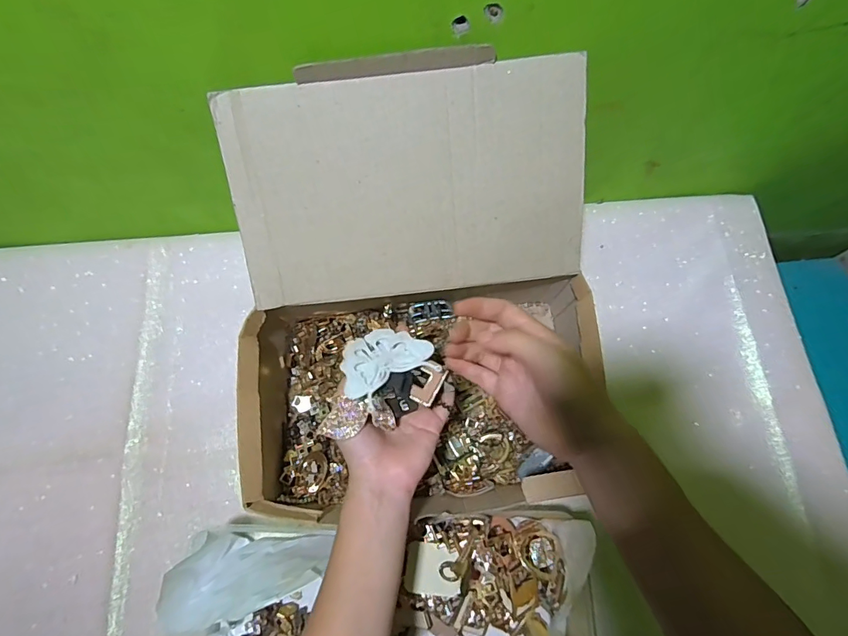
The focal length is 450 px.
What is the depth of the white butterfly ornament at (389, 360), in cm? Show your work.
Edges: (341, 371), (445, 371)
Physical size: about 8.3 cm
Apparent size = 445 - 341 = 104 px
Depth = focal length * physical size / apparent size = 450 * 8.3 / 104 = 35.9 cm
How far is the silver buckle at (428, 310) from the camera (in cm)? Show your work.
Edges: (407, 314), (452, 307)
Physical size: about 5.2 cm
Apparent size = sqrt((452 - 407)^2 + (314 - 307)^2) = 46 px
Depth = focal length * physical size / apparent size = 450 * 5.2 / 46 = 50.9 cm
